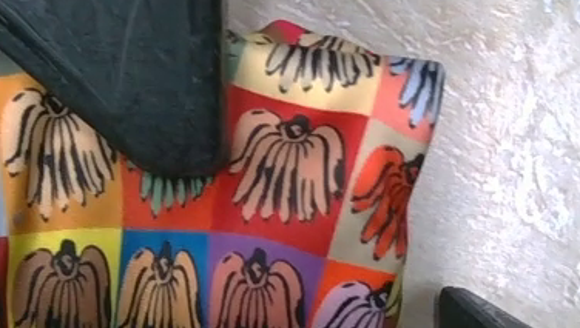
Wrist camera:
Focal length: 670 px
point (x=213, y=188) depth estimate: 10 centimetres.
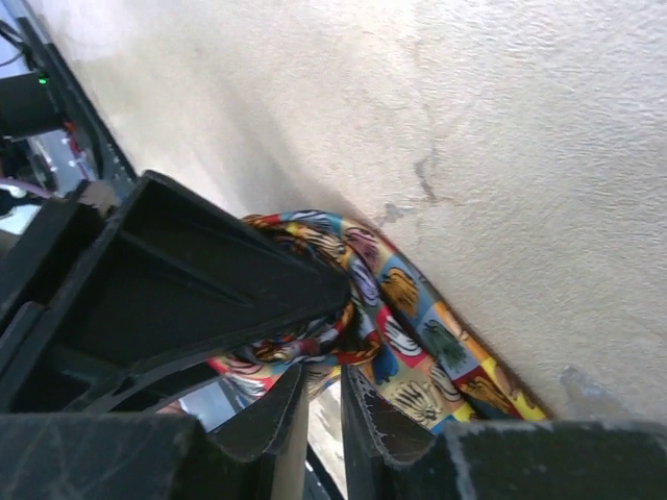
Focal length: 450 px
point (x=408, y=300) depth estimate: 15 centimetres.
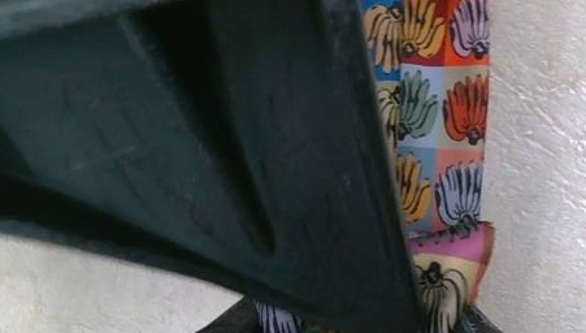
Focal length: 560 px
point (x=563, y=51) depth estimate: 15 centimetres.
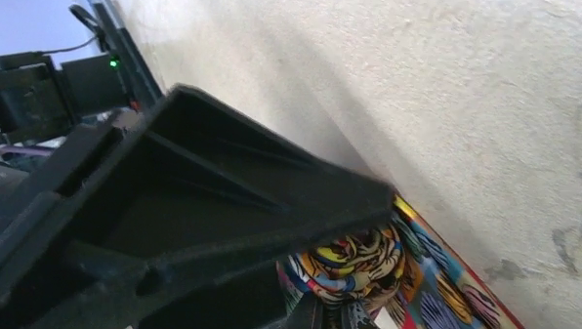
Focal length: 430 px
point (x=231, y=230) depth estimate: 13 centimetres.
